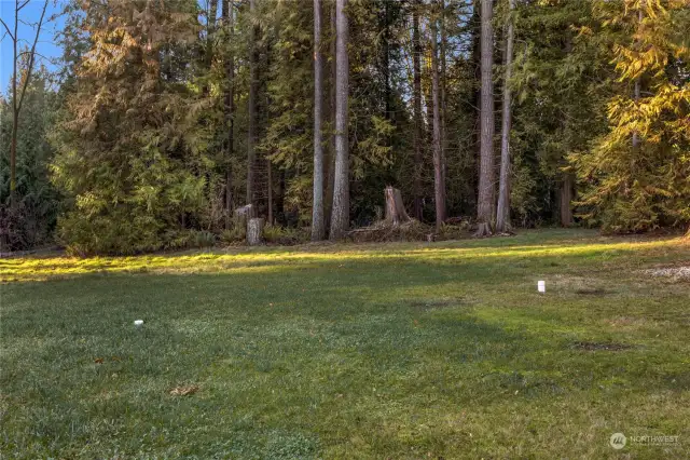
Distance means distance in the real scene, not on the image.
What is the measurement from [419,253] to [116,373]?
440 inches

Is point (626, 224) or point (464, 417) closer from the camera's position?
point (464, 417)

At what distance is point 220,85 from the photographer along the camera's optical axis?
77.8ft

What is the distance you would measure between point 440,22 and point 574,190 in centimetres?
979

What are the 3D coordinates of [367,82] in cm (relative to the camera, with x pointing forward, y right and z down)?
(2428, 98, -654)

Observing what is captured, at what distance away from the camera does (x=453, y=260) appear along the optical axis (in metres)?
13.0

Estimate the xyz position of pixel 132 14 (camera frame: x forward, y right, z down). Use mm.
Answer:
(19406, -7565, -7642)

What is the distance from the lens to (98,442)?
3.38 metres

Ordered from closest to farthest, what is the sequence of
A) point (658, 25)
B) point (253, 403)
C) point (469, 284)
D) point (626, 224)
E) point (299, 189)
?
point (253, 403)
point (469, 284)
point (658, 25)
point (626, 224)
point (299, 189)

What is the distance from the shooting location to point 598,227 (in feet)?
71.2

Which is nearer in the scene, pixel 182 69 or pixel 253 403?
pixel 253 403

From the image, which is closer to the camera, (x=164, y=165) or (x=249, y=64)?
(x=164, y=165)

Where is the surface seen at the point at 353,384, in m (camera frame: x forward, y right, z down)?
(4.36, 0.06, 1.23)

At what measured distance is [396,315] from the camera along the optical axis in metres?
6.96

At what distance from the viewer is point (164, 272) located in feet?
44.2

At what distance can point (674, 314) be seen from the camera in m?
6.40

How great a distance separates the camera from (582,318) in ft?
21.2

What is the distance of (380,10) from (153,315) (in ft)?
65.8

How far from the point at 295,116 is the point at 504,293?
1670cm

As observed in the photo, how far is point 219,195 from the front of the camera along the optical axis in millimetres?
23125

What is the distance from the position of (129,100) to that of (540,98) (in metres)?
15.8

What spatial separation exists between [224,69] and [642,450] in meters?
25.3

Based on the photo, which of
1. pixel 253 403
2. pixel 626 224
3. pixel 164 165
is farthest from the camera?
pixel 164 165
